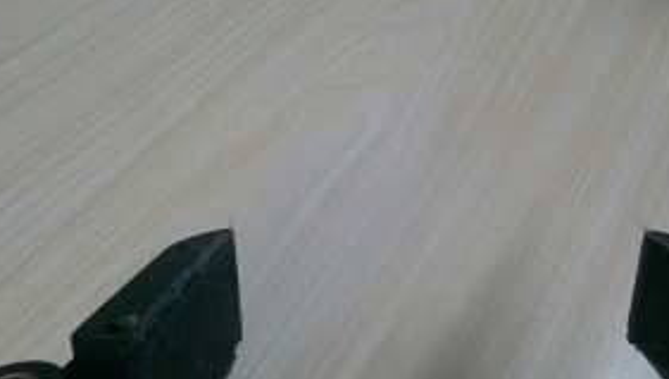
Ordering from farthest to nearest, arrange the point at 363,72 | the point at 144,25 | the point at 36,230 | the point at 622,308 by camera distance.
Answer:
the point at 144,25
the point at 363,72
the point at 36,230
the point at 622,308

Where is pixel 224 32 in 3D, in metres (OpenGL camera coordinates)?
(-0.044, 0.065, -0.225)

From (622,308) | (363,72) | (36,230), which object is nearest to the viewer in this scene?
(622,308)

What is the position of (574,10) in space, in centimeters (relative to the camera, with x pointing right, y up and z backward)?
(10.7, 8.0, -22.5)

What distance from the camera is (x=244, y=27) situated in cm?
22.7

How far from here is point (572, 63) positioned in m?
0.21

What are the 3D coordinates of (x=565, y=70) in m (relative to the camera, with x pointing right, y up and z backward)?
(0.094, 0.049, -0.205)

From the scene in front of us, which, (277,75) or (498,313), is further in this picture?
(277,75)

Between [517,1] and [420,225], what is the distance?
4.94 inches

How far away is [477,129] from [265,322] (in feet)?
0.34

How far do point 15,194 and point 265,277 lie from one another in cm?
9.2

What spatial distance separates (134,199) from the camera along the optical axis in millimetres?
181

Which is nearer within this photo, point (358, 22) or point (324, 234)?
point (324, 234)

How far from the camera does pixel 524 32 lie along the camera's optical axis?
0.22 meters

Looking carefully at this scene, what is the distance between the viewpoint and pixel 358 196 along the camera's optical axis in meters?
0.18

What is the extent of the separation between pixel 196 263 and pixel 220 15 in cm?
17.3

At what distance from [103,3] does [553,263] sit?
0.699 feet

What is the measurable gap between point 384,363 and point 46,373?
9.8 cm

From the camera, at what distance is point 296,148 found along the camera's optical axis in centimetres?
18.9

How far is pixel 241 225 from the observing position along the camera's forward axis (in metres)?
0.17

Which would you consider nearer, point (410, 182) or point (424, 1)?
point (410, 182)

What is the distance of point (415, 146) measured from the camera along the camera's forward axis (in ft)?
0.62

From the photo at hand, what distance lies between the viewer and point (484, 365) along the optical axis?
5.63 inches
